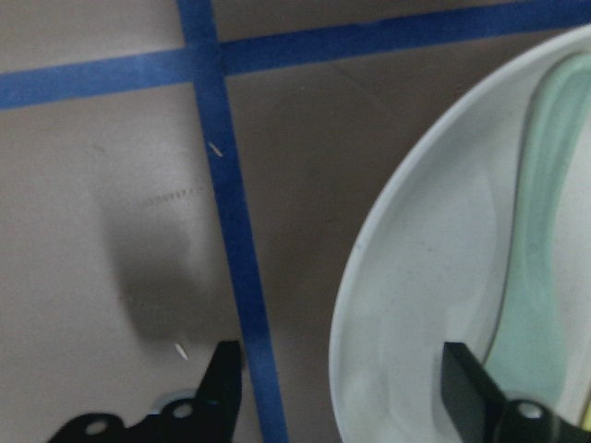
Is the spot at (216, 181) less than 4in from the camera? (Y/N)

N.

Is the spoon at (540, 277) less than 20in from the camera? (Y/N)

Y.

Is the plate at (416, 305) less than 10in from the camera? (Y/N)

Y.

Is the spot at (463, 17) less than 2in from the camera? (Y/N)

N.

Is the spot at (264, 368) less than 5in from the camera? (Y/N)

N.

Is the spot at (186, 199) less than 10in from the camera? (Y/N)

Y.

